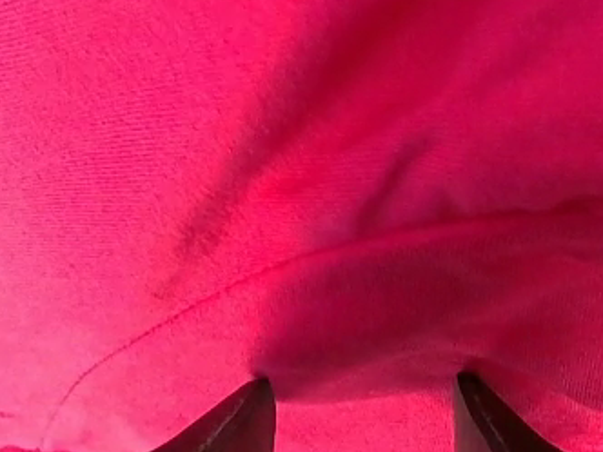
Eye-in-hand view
Along the camera's viewing axis, the spot at pixel (563, 46) is 101 millimeters out.
Along the camera's viewing axis, the spot at pixel (494, 44) is 104 millimeters out.
Along the camera's viewing axis, the spot at pixel (240, 171) is 124 millimeters out.
